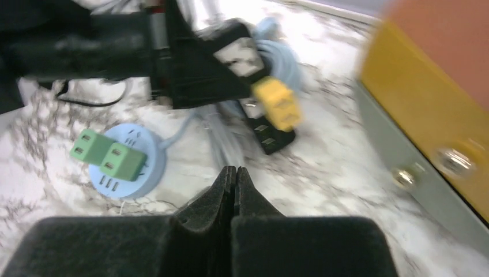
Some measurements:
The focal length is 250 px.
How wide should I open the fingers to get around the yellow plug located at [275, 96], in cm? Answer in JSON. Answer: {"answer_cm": 3.0}
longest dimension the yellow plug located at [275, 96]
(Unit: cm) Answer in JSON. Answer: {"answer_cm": 5.8}
